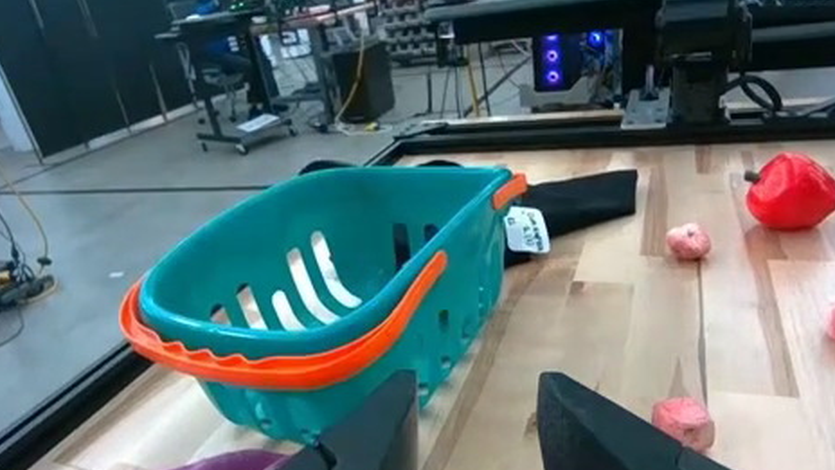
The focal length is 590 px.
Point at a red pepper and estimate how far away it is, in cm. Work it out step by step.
Location: (794, 191)
Edge pixels: (792, 153), (792, 229)
Size in pixels = 229 − 153 = 76 px
True size ≈ 5.7 cm
Depth = focal length × true size / size in pixels = 590 × 5.7 / 76 = 44.2 cm
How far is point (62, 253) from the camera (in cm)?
328.6
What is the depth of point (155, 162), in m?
4.534
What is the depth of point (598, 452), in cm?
7.7
